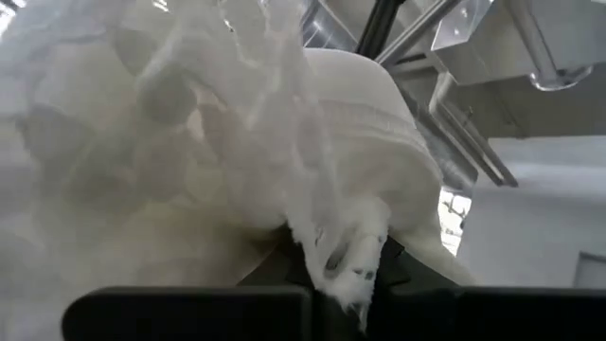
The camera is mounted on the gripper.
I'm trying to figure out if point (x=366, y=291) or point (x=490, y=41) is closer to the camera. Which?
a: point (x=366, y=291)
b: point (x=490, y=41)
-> a: point (x=366, y=291)
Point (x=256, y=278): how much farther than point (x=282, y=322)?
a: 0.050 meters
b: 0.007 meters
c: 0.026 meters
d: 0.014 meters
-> c: 0.026 meters
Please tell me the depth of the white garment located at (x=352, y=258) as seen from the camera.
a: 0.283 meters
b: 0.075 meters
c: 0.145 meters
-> b: 0.075 meters
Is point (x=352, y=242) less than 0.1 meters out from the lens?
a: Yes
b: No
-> a: Yes
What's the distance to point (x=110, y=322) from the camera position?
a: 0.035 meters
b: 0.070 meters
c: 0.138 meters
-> a: 0.035 meters
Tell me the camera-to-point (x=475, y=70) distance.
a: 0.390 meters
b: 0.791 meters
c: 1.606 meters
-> c: 1.606 meters
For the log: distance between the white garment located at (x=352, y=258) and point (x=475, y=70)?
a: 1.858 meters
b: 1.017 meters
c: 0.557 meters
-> a: 1.858 meters
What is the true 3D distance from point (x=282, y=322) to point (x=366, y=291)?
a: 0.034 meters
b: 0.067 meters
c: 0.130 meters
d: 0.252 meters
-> a: 0.034 meters
